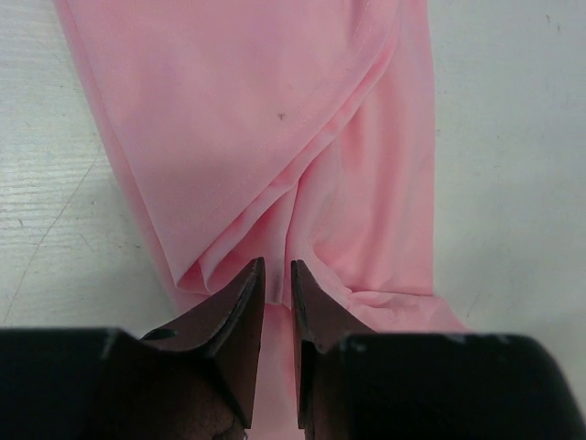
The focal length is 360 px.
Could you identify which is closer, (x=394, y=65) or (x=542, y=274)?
(x=394, y=65)

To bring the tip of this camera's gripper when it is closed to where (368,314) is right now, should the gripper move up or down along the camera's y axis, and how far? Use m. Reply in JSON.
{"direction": "down", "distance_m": 0.039}

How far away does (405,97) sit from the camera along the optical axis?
0.231 meters

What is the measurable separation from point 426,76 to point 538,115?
0.138m

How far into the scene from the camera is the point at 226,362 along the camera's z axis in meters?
0.067

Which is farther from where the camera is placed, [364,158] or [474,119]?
[474,119]

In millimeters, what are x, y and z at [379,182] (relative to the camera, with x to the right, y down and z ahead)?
(55, -26, 226)

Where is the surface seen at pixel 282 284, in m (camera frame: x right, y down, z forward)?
(-0.004, 0.031, 0.186)

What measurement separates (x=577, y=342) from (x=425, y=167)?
0.265 m

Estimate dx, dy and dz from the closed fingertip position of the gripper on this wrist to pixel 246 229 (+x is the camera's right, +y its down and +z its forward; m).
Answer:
(-0.017, -0.014, 0.032)

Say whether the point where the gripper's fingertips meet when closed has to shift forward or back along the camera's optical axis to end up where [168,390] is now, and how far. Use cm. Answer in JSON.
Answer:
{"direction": "back", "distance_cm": 10.3}

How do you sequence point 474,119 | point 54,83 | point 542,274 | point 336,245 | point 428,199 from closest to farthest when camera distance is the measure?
point 54,83 → point 336,245 → point 428,199 → point 474,119 → point 542,274

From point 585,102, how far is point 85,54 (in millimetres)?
416

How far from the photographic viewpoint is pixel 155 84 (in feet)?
0.566

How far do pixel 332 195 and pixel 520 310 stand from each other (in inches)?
8.74

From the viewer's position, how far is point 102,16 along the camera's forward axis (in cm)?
16.3

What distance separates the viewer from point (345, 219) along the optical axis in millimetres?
215

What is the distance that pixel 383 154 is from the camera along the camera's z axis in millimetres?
226

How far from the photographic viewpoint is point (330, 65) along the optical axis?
0.682 ft

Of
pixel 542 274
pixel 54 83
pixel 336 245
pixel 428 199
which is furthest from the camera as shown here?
pixel 542 274

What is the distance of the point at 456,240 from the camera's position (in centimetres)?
27.0

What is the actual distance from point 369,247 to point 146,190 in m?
0.133

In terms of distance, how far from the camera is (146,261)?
17.7 centimetres

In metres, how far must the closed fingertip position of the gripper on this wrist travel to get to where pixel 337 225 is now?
0.073

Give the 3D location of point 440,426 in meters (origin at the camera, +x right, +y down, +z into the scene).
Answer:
(0.012, 0.016, 0.028)

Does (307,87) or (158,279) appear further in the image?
(307,87)

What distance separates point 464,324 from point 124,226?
25.2 centimetres
